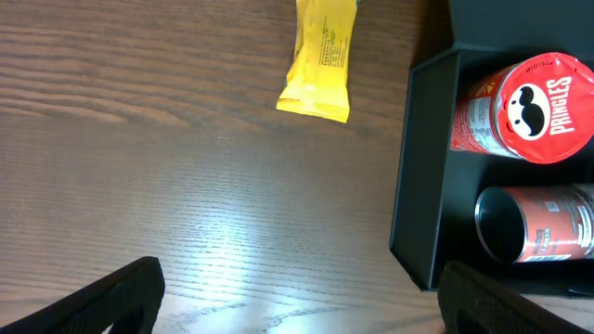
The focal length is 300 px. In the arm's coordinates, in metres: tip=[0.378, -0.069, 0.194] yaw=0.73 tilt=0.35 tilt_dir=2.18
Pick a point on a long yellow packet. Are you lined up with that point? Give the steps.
Long yellow packet: at (314, 96)
Spot straight below the gripper: (289, 179)
Error right in the image ≈ 0.020 m
Error up in the image ≈ 0.078 m
Image right, in the arm's axes = (cos(yaw), sin(yaw)) = (cos(0.73), sin(0.73)) = (0.745, 0.667)
Image up, in the arm's axes = (-sin(yaw), cos(yaw)) = (-0.667, 0.745)
Move = error right × image right + error up × image up = 0.020 × (0.745, 0.667) + 0.078 × (-0.667, 0.745) = (-0.037, 0.071) m
New position = tip + move = (0.378, -0.069) + (-0.037, 0.071) = (0.341, 0.002) m
Distance to move = √((-0.037)² + 0.071²) = 0.080 m
Lined up (within 0.02 m)? 0.080 ≥ 0.02, so no
